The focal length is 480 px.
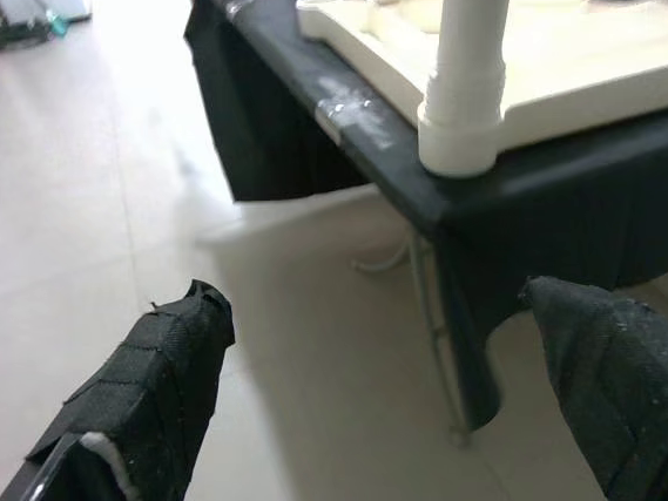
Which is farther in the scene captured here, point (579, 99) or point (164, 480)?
point (579, 99)

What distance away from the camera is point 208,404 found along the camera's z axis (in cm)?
9.0

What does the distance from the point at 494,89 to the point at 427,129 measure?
0.166 feet

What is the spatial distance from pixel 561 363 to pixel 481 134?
0.26m

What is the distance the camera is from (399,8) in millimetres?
571

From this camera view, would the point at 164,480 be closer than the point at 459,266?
Yes

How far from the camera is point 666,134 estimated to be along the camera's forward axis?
0.35m

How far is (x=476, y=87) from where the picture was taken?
12.18 inches

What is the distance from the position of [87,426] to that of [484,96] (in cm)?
30.9

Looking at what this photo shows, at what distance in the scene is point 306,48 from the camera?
0.56m

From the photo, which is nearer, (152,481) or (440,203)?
(152,481)

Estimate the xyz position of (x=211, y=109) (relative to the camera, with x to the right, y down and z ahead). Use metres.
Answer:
(-0.264, -0.307, 1.060)

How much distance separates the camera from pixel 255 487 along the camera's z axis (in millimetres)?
878

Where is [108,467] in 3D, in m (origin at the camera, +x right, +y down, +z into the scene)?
(-0.029, 0.028, 0.062)

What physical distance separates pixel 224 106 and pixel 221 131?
7.5cm

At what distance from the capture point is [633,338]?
0.07 m

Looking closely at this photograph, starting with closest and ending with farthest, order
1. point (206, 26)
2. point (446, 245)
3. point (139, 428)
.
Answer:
point (139, 428) → point (446, 245) → point (206, 26)

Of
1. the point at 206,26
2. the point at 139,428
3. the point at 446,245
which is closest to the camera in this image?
the point at 139,428

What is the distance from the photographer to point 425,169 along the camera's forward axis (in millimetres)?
350

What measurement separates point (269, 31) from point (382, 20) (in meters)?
0.16

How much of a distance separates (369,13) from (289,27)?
11.6 centimetres

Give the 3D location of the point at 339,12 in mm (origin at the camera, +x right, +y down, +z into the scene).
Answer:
(8, -274, 554)

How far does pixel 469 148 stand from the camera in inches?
12.89
